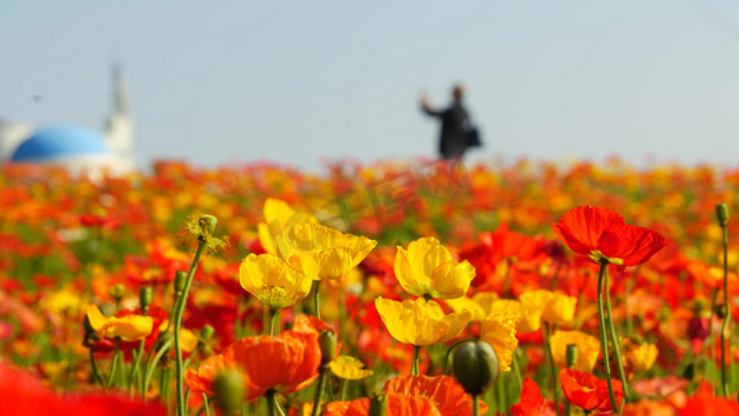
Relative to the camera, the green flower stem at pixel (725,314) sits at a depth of 1030 mm.
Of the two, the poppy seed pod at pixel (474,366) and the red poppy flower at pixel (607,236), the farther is the red poppy flower.
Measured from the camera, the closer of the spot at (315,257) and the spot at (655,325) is the spot at (315,257).
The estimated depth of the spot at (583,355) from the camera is 964 mm.
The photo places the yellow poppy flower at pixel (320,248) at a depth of 855 mm.
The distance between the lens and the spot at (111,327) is 894 mm.
